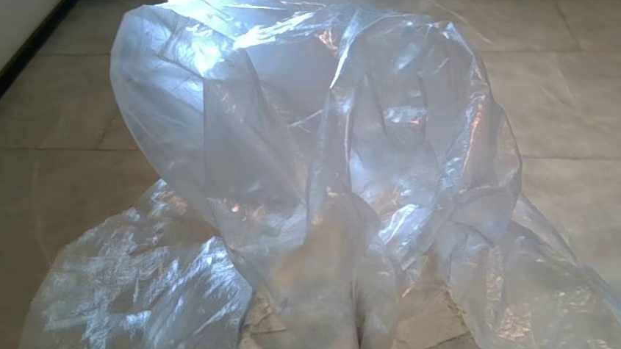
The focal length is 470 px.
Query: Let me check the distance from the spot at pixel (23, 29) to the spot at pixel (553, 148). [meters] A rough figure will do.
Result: about 1.48 metres
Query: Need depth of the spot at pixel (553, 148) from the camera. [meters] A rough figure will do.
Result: about 1.06 metres
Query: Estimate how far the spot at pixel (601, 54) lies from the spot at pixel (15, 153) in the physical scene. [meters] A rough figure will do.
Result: about 1.53 metres
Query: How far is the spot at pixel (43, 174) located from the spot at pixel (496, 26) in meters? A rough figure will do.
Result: about 1.28 metres
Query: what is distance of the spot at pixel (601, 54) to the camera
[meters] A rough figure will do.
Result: about 1.30 metres
